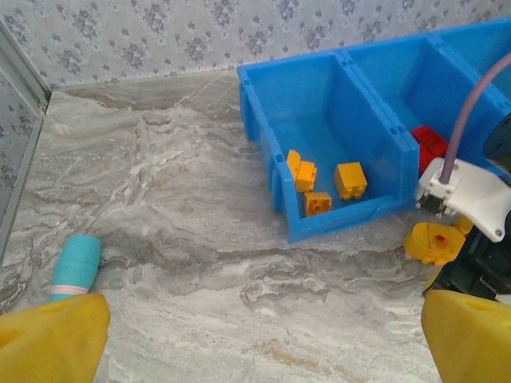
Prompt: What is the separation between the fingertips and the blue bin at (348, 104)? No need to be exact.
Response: about 400 millimeters

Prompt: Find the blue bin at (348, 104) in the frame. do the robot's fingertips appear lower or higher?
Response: lower

